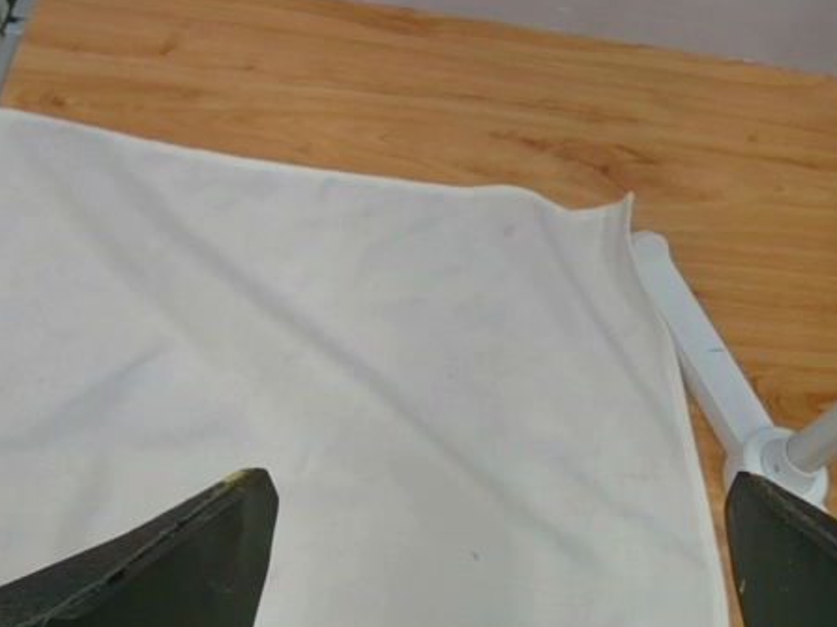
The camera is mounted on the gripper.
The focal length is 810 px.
(1) Should the hand be moved left or right to match up with the cloth at column 184, row 315?
[A] right
[B] left
Solution: [B] left
(2) Find the distance between the cloth at column 184, row 315 and the camera.
[A] 28.0 cm
[B] 48.0 cm
[C] 82.3 cm
Solution: [B] 48.0 cm
